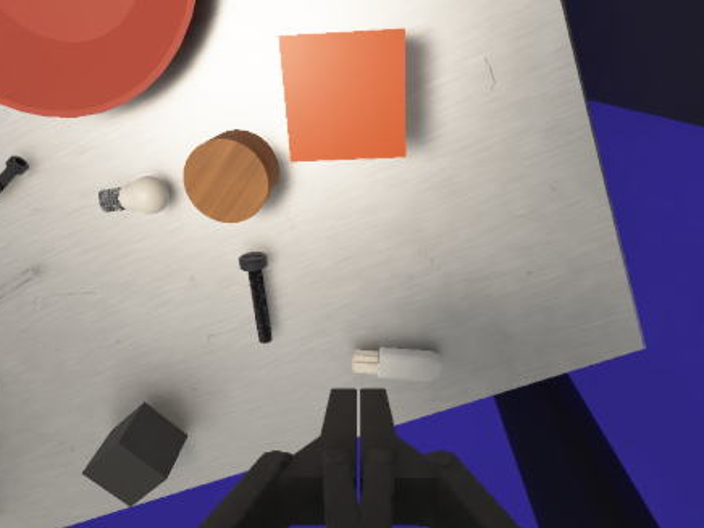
ok so the bulb seen at (136,196) and the plug seen at (398,364), which one is further away from the camera in this shot
The plug
From this vantage point, how far off is the cube seen at (344,94) (centimetres)?
19.5 centimetres
Which is farther from the spot the photo was taken from, the surface at (515,488) or the cylinder seen at (231,176)?
The surface at (515,488)
